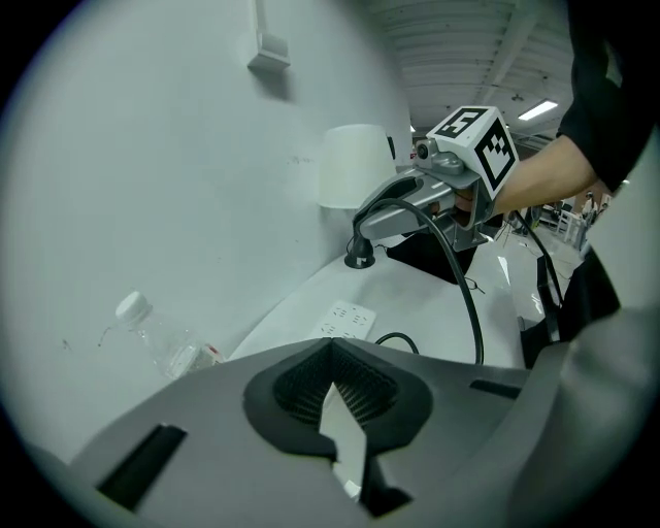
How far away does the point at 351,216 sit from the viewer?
534 millimetres

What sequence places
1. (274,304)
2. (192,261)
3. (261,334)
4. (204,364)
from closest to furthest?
1. (204,364)
2. (192,261)
3. (261,334)
4. (274,304)

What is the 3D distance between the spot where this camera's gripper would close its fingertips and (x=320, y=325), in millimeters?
168

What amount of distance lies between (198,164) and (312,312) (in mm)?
346

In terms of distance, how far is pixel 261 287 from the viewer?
0.317 metres

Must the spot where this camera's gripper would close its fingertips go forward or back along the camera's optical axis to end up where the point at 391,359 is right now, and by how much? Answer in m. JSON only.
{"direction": "back", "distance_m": 0.036}

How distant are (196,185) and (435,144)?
1.072 feet

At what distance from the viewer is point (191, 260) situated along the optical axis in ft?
0.640

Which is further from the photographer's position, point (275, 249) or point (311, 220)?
point (311, 220)

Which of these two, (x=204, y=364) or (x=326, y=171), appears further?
(x=326, y=171)

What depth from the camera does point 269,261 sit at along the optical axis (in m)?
0.323

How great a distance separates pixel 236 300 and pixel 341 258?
0.337 meters

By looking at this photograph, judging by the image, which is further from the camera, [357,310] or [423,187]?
[357,310]

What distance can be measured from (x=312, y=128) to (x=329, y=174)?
0.170m

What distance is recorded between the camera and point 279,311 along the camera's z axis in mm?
345

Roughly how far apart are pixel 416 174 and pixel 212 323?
391mm

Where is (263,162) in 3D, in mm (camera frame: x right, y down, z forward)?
(-130, -201, 256)

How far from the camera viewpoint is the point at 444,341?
224 millimetres

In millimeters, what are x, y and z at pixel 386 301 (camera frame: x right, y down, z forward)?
(124, 80, 329)

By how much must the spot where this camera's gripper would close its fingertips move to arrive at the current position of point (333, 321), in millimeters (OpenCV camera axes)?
(-2, 48, 163)

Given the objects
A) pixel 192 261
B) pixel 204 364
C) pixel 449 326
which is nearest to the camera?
pixel 204 364

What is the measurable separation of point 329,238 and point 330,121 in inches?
14.26

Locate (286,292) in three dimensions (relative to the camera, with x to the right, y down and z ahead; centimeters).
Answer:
(-11.1, 6.7, 37.9)

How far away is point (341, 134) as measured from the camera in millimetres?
251

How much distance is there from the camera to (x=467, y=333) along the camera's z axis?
222 millimetres

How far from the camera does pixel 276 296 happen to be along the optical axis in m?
0.357

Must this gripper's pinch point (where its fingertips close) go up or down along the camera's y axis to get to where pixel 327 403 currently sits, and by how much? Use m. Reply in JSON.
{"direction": "down", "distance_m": 0.137}
